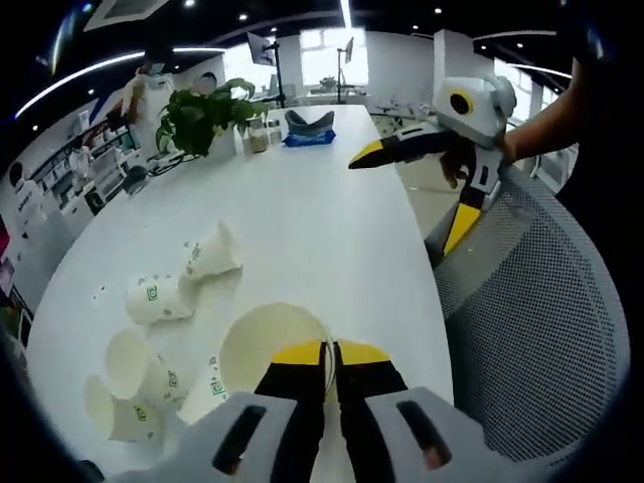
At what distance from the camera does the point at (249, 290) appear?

26.3 cm

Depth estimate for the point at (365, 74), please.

352.9 cm

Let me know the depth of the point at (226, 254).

24.5 cm

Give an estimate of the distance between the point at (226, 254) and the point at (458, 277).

30.4 cm

